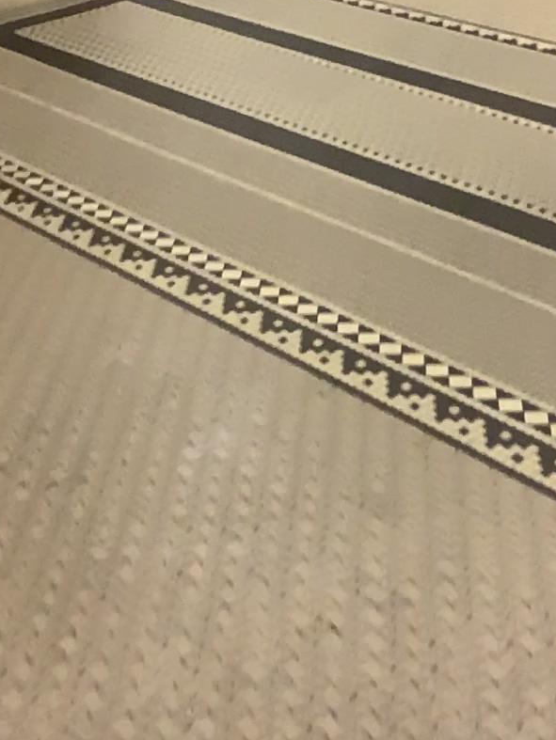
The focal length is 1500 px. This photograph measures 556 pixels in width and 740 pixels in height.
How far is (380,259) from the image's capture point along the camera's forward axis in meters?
3.29

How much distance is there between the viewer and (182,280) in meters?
3.26

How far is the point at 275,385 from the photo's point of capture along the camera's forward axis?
2859 millimetres

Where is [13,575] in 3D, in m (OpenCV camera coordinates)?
(-0.41, 0.32, 2.41)

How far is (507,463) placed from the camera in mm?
2587

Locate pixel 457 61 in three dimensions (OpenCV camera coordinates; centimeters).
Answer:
(54, -92, 443)

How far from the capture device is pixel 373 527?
2.46m

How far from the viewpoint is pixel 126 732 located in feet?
6.87

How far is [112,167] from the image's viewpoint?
388 cm

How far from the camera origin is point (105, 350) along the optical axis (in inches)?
119

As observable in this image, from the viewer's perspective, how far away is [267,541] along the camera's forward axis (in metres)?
2.45
